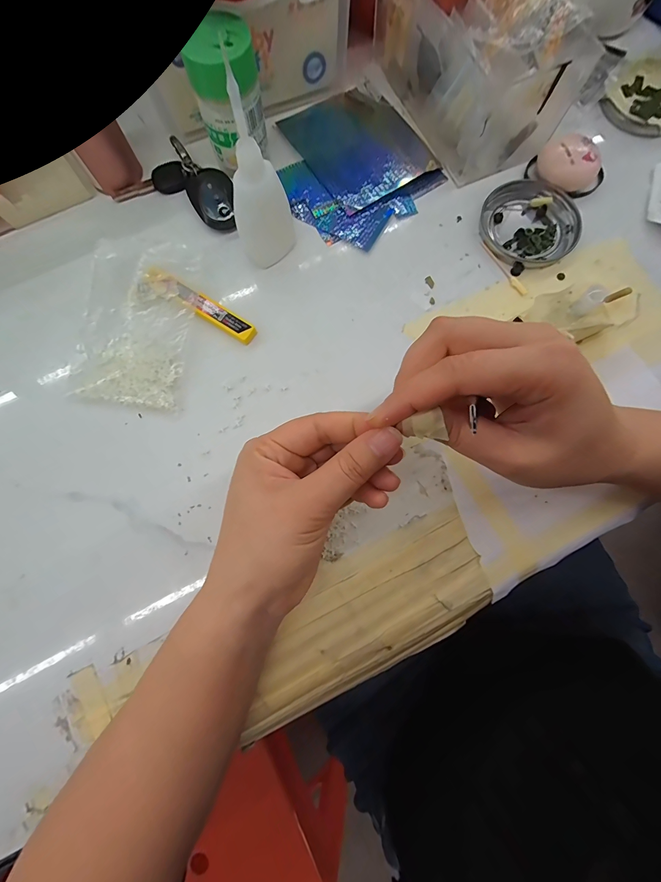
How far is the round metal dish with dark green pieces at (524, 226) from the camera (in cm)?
28.0
